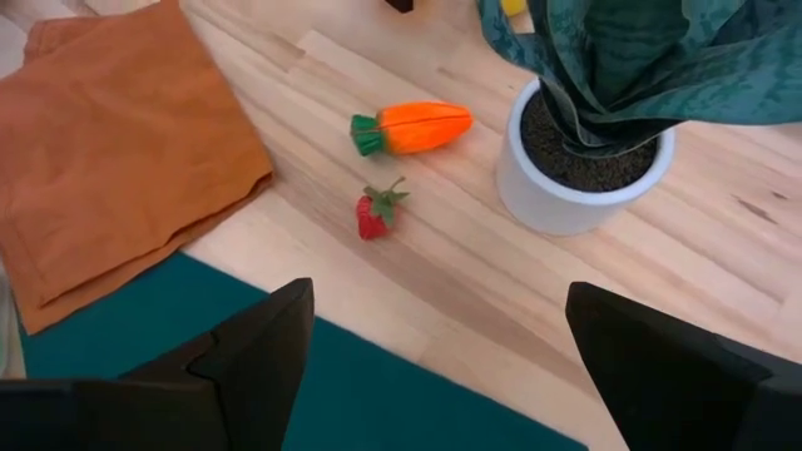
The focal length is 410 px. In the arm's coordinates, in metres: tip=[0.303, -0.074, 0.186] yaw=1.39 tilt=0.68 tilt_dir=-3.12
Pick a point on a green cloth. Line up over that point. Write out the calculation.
Green cloth: at (377, 405)
Spot straight below the gripper: (456, 333)
Offset right in the picture ≈ -0.055 m
Offset up in the picture ≈ -0.049 m
Picture right, in the arm's axes = (cos(yaw), sin(yaw)) = (cos(1.39), sin(1.39)) = (0.180, 0.984)
Picture up, in the arm's axes = (-sin(yaw), cos(yaw)) = (-0.984, 0.180)
Move = offset right × picture right + offset up × picture up = -0.055 × (0.180, 0.984) + (-0.049) × (-0.984, 0.180) = (0.038, -0.063) m
Goal = tip + move = (0.303, -0.074) + (0.038, -0.063) = (0.341, -0.137) m
Distance to move = √(0.038² + (-0.063)²) = 0.074 m
Lined up before the move (within 0.02 m)? 0.074 ≥ 0.02, so no
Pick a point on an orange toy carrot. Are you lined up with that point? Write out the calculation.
Orange toy carrot: at (419, 125)
Spot straight below the gripper: (456, 333)
Offset right in the picture ≈ -0.020 m
Offset up in the picture ≈ 0.148 m
Picture right, in the arm's axes = (cos(yaw), sin(yaw)) = (cos(1.39), sin(1.39)) = (0.180, 0.984)
Picture up, in the arm's axes = (-sin(yaw), cos(yaw)) = (-0.984, 0.180)
Move = offset right × picture right + offset up × picture up = -0.020 × (0.180, 0.984) + 0.148 × (-0.984, 0.180) = (-0.149, 0.007) m
Goal = tip + move = (0.303, -0.074) + (-0.149, 0.007) = (0.154, -0.067) m
Distance to move = √((-0.149)² + 0.007²) = 0.149 m
Lined up (within 0.02 m)? 0.149 ≥ 0.02, so no
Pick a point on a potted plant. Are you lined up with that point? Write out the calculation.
Potted plant: at (649, 64)
Spot straight below the gripper: (456, 333)
Offset right in the picture ≈ 0.089 m
Offset up in the picture ≈ 0.102 m
Picture right, in the arm's axes = (cos(yaw), sin(yaw)) = (cos(1.39), sin(1.39)) = (0.180, 0.984)
Picture up, in the arm's axes = (-sin(yaw), cos(yaw)) = (-0.984, 0.180)
Move = offset right × picture right + offset up × picture up = 0.089 × (0.180, 0.984) + 0.102 × (-0.984, 0.180) = (-0.084, 0.106) m
Goal = tip + move = (0.303, -0.074) + (-0.084, 0.106) = (0.219, 0.032) m
Distance to move = √((-0.084)² + 0.106²) = 0.135 m
Lined up (within 0.02 m)? 0.135 ≥ 0.02, so no
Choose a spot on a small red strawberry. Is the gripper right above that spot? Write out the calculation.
Small red strawberry: at (377, 202)
Spot straight below the gripper: (456, 333)
Offset right in the picture ≈ -0.051 m
Offset up in the picture ≈ 0.090 m
Picture right, in the arm's axes = (cos(yaw), sin(yaw)) = (cos(1.39), sin(1.39)) = (0.180, 0.984)
Picture up, in the arm's axes = (-sin(yaw), cos(yaw)) = (-0.984, 0.180)
Move = offset right × picture right + offset up × picture up = -0.051 × (0.180, 0.984) + 0.090 × (-0.984, 0.180) = (-0.098, -0.034) m
Goal = tip + move = (0.303, -0.074) + (-0.098, -0.034) = (0.205, -0.108) m
Distance to move = √((-0.098)² + (-0.034)²) = 0.104 m
Lined up (within 0.02 m)? 0.104 ≥ 0.02, so no
